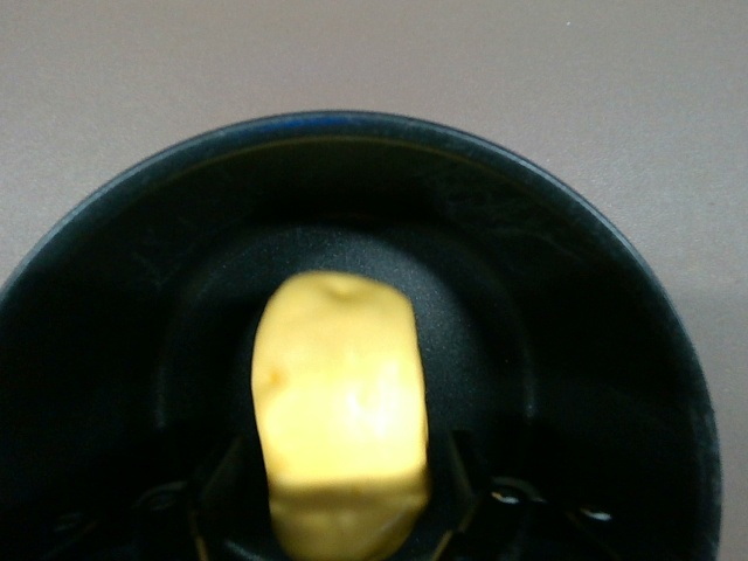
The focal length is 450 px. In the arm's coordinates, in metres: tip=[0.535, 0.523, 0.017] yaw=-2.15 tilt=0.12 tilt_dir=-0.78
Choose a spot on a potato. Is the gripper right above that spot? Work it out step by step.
Potato: at (338, 399)
Where the gripper would land: (346, 447)
Error right in the image: about -0.001 m
Error up in the image: about 0.026 m
Image right, in the arm's axes = (cos(yaw), sin(yaw)) = (cos(-2.15), sin(-2.15)) = (-0.547, -0.837)
Image up, in the arm's axes = (-sin(yaw), cos(yaw)) = (0.837, -0.547)
Move = error right * image right + error up * image up = -0.001 * (-0.547, -0.837) + 0.026 * (0.837, -0.547) = (0.022, -0.013) m
Goal = tip + move = (0.535, 0.523) + (0.022, -0.013) = (0.557, 0.510) m
Length of the move = sqrt(0.022^2 + (-0.013)^2) = 0.026 m
Lined up (within 0.02 m)? 0.026 >= 0.02, so no
